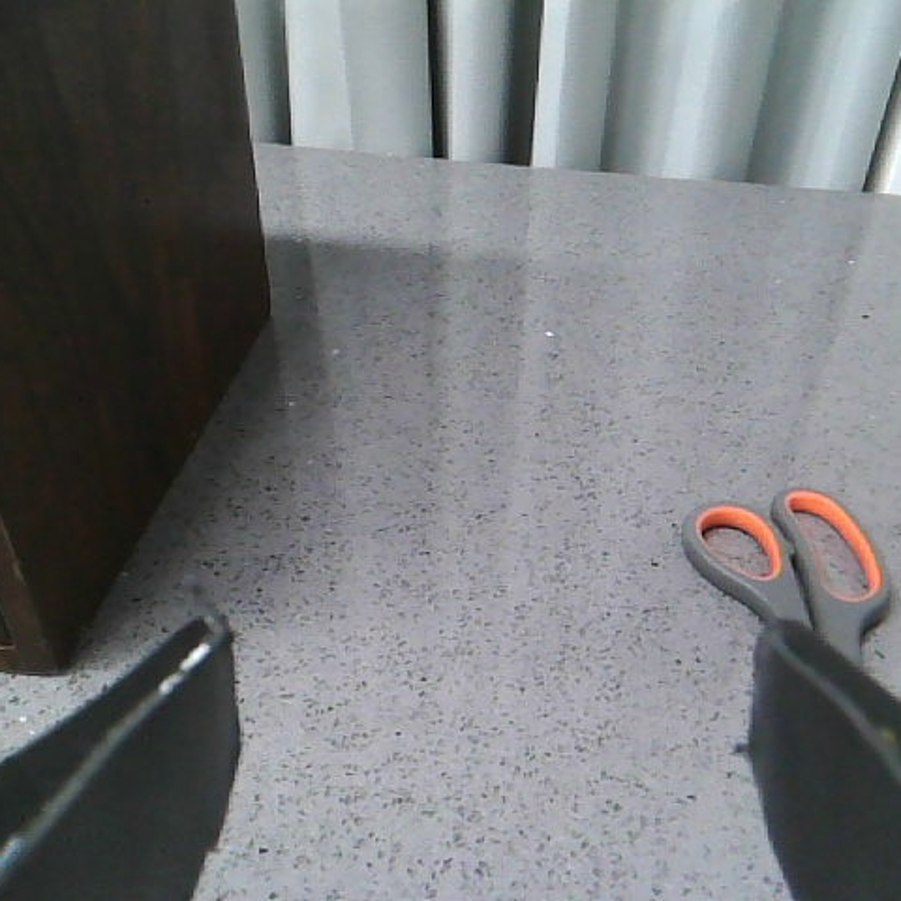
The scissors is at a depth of 35.6 cm.
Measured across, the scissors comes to 8.1 cm.
